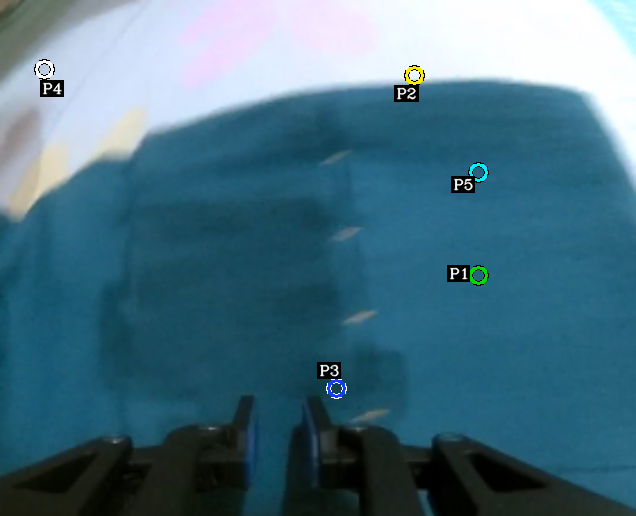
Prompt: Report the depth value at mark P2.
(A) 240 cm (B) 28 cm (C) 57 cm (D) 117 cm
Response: (B)

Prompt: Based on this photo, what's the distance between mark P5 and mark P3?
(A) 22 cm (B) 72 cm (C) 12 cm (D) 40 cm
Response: (C)

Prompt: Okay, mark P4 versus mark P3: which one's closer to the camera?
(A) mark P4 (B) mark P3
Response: (B)

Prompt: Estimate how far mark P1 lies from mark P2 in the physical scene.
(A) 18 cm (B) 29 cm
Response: (A)

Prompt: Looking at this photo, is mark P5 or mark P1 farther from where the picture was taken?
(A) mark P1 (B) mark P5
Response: (B)

